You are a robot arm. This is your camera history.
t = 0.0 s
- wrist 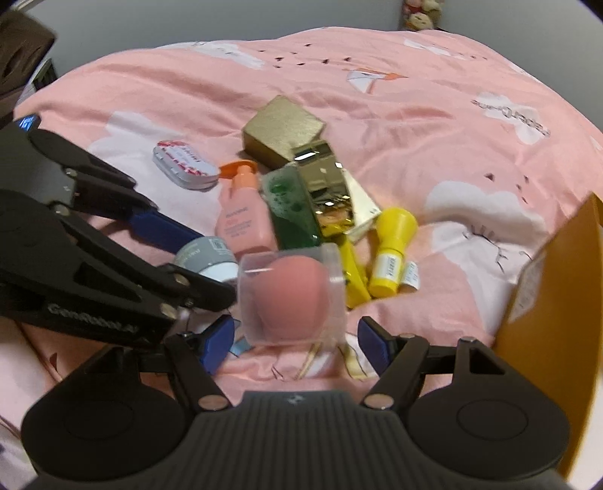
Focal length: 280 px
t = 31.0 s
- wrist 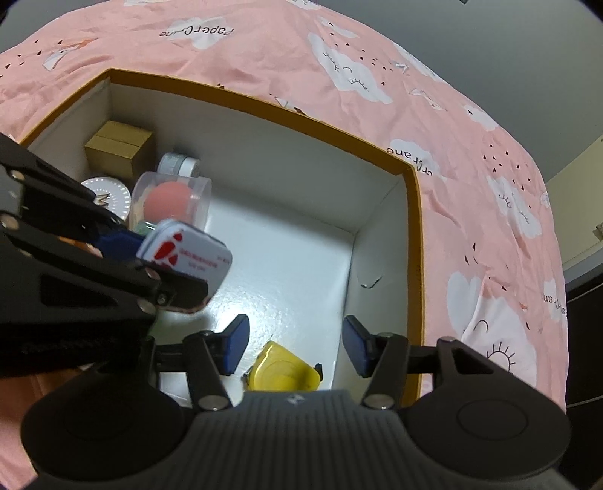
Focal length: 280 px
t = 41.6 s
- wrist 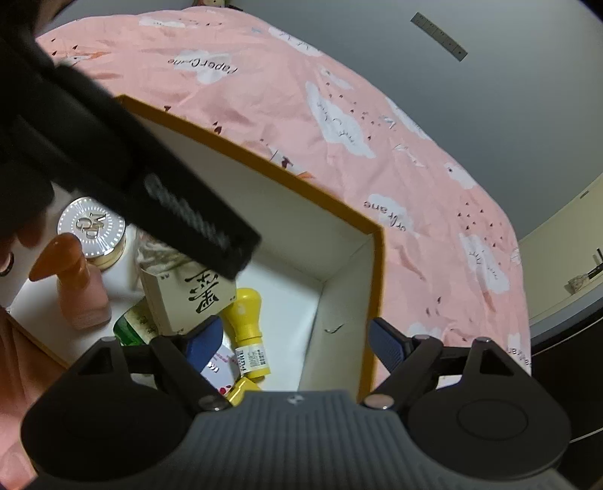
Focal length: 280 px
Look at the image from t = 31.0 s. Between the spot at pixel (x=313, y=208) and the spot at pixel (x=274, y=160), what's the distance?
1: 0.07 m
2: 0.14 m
1
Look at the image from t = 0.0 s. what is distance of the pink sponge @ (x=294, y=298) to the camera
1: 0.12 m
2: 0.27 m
1
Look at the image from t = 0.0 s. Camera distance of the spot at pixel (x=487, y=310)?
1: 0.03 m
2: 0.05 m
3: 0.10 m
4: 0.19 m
4
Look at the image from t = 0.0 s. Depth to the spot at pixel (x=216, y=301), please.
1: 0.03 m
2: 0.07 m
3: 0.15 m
3
